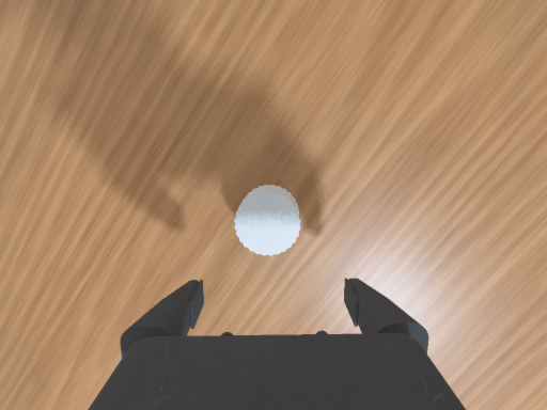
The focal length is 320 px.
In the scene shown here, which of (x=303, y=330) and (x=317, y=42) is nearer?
(x=317, y=42)

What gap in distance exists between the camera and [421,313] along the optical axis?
21.3 centimetres

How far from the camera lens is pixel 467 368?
0.726ft

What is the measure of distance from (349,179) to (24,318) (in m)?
0.24

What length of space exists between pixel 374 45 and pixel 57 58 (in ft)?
0.59

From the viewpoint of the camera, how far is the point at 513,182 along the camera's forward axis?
19.2cm

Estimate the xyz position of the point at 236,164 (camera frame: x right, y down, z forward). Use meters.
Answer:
(-0.022, -0.024, 0.196)

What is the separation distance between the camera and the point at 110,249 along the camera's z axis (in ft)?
0.70

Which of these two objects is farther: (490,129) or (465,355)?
(465,355)

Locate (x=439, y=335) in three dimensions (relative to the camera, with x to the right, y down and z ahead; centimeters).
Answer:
(11.2, 8.8, 21.7)

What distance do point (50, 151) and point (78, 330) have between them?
125mm

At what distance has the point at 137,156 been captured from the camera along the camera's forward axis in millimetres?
197

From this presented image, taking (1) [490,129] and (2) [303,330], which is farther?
(2) [303,330]

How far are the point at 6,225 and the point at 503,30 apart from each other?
1.051 feet

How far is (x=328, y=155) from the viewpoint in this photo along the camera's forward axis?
0.19 meters

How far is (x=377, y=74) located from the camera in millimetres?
181

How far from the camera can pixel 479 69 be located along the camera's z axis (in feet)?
0.59
